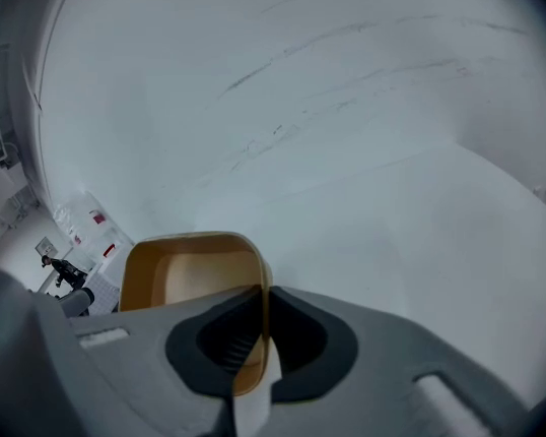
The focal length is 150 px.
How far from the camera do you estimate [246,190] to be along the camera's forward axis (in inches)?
17.59

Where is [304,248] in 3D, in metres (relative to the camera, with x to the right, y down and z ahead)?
(0.059, 0.055, 0.278)

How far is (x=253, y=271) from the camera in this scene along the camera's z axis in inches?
5.45

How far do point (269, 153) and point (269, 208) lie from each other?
0.488ft

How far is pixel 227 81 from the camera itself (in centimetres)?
26.7

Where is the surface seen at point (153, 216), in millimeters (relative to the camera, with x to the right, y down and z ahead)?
(-563, -2, 604)

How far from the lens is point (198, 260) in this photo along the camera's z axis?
15.4 centimetres

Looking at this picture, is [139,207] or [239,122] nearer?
[239,122]

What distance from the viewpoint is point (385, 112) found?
0.263 metres

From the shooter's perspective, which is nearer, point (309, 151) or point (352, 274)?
point (352, 274)

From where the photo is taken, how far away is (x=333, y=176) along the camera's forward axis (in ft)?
1.246

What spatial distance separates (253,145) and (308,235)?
255 millimetres

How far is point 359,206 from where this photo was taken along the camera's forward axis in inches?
11.18

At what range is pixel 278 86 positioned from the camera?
269mm

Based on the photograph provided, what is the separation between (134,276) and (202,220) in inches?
17.13

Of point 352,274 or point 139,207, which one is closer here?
point 352,274

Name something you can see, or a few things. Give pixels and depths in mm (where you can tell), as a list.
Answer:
- red labels [98,220]
- container [189,267]: 155 mm

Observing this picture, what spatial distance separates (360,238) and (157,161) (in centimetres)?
60.8
